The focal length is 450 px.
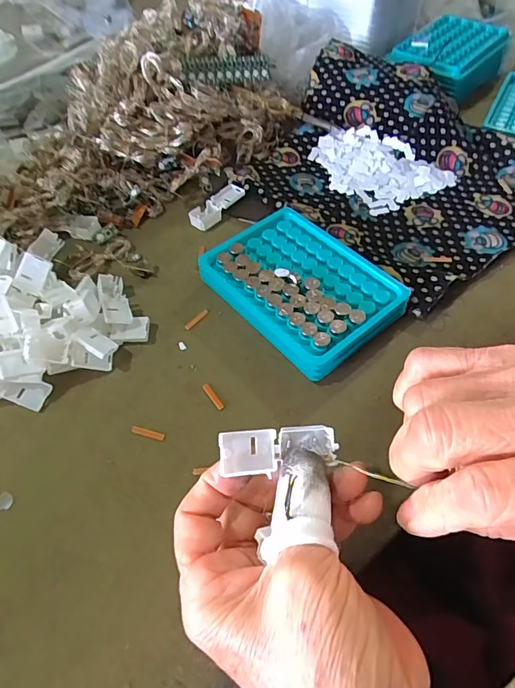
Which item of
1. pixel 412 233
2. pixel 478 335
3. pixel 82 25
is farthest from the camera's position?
pixel 82 25

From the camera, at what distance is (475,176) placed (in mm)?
427

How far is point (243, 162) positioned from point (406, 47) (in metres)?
0.251

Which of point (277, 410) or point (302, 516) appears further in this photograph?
point (277, 410)

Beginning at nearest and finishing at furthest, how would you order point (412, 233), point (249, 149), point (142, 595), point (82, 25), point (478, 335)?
1. point (142, 595)
2. point (478, 335)
3. point (412, 233)
4. point (249, 149)
5. point (82, 25)

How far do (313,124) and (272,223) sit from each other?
0.156 meters

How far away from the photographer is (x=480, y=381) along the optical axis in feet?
0.568

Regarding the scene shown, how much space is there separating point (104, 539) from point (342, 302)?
21.1cm

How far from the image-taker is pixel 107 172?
414 mm

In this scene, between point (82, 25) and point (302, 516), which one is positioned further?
point (82, 25)

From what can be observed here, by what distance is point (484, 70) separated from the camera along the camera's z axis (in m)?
0.515

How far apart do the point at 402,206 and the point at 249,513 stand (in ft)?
1.004

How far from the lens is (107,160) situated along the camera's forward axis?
0.416 m

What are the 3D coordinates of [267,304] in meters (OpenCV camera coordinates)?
(0.007, -0.028, 0.319)

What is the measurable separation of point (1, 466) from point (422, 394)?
0.250m

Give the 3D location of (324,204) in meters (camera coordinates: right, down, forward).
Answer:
(0.061, -0.125, 0.407)

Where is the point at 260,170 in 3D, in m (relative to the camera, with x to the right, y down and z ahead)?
(0.003, -0.169, 0.440)

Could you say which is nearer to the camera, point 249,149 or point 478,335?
point 478,335

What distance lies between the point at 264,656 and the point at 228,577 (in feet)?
0.100

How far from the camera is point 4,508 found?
0.262m

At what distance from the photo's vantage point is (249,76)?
459mm

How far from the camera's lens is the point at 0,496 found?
0.874 ft

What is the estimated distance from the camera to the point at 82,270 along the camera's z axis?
0.367 m
